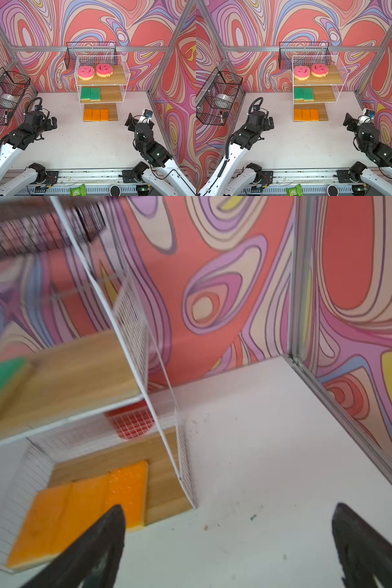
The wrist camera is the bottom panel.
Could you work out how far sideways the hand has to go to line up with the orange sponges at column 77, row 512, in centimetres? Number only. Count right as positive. -25.2
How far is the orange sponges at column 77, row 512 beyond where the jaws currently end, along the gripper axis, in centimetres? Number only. 19.1
